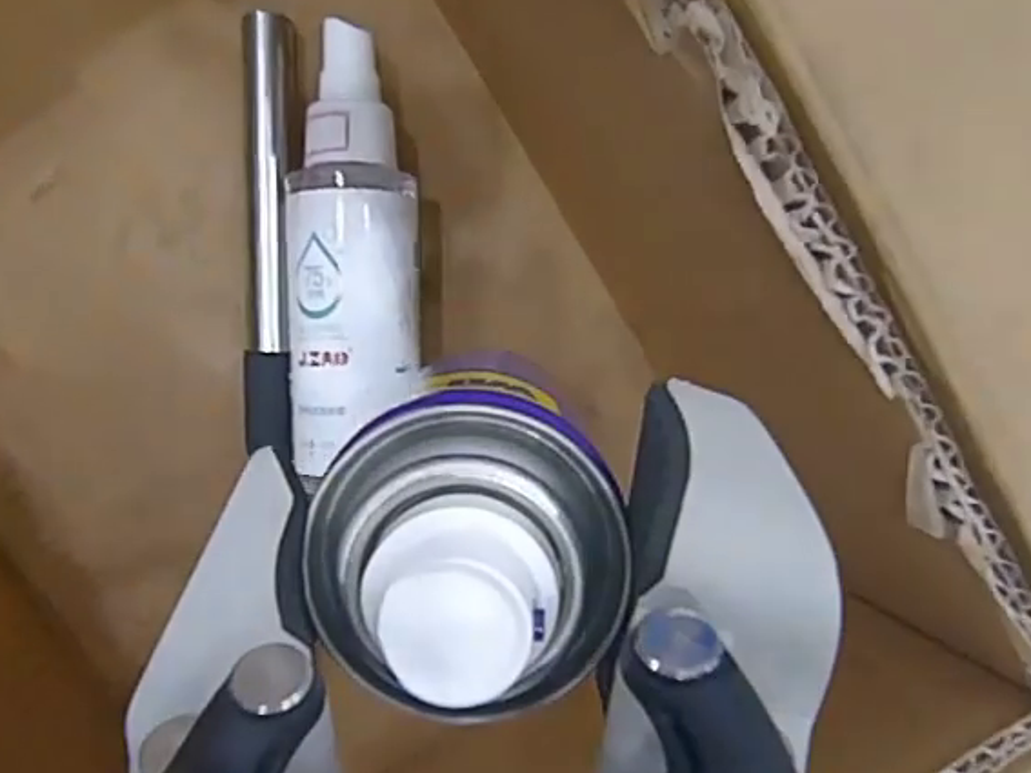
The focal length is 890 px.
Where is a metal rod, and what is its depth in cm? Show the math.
Position in the image: (273, 39)
Edge pixels: (270, 11), (270, 353)
Span in pixels = 353 − 11 = 342 px
Actual span ≈ 10.5 cm
Distance = focal length × actual span ÷ span in pixels = 890 × 10.5 ÷ 342 = 27.3 cm
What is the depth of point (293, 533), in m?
0.110
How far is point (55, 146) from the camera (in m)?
0.279
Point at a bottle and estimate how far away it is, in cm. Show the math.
Position in the image: (353, 279)
Edge pixels: (288, 252), (415, 250)
Span in pixels = √((415 − 288)² + (252 − 250)²) = 127 px
Actual span ≈ 3.7 cm
Distance = focal length × actual span ÷ span in pixels = 890 × 3.7 ÷ 127 = 25.9 cm
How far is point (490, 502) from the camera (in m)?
0.102
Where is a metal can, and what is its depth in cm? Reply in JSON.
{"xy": [466, 553], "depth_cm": 9.9}
